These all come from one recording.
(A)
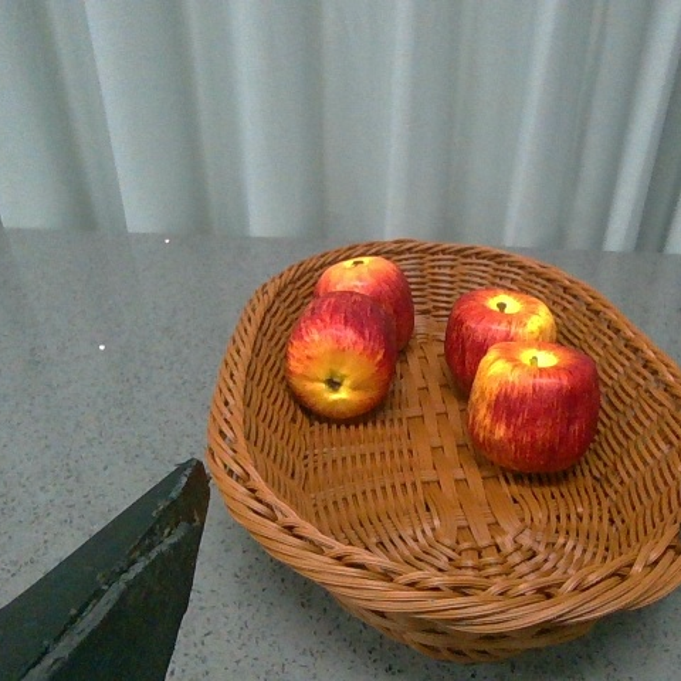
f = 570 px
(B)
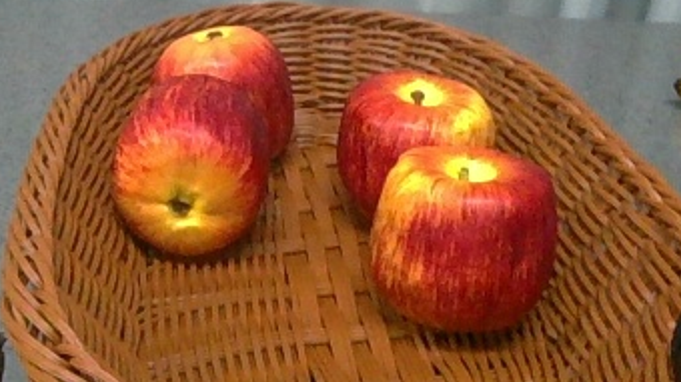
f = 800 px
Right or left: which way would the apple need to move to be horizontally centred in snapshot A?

left

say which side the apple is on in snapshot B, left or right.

right

